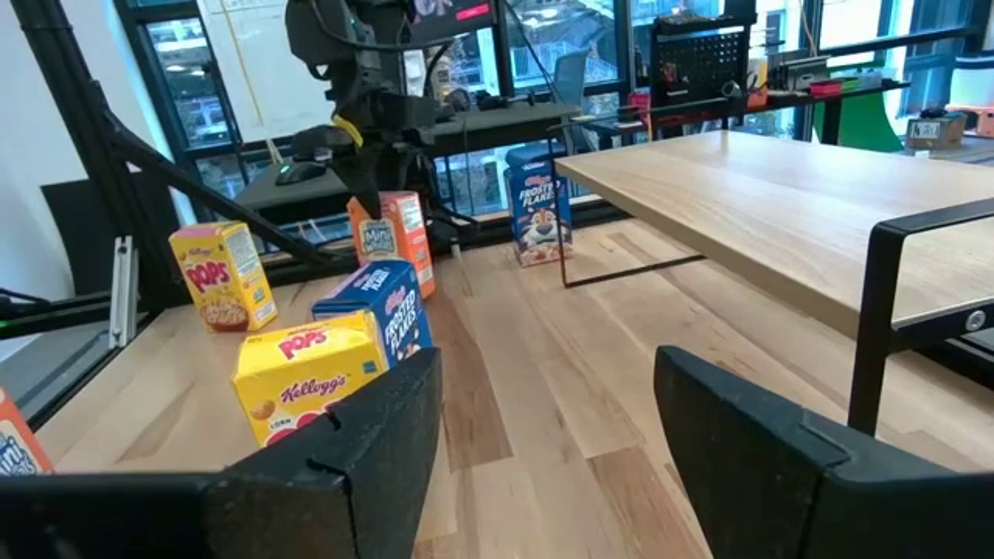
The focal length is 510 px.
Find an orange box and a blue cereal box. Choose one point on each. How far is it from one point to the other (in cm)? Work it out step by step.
Orange box: at (392, 238), depth ≈ 56.3 cm
Blue cereal box: at (533, 196), depth ≈ 64.0 cm
Difference across the image ≈ 17.2 cm
Depth difference = 64.0 - 56.3 = 7.7 cm
Distance = sqrt(difference across the image^2 + depth difference^2) = sqrt(17.2^2 + 7.7^2) = 18.8 cm
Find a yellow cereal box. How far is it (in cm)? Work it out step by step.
Pixel: (215, 253)
Edge pixels: (205, 224), (243, 329)
Span in the image = sqrt((243 - 205)^2 + (329 - 224)^2) = 112 px
Physical span ≈ 12.7 cm
Depth = focal length * physical span / span in the image = 510 * 12.7 / 112 = 57.8 cm
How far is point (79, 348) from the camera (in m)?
0.610
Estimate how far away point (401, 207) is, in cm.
54.8
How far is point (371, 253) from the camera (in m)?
0.579
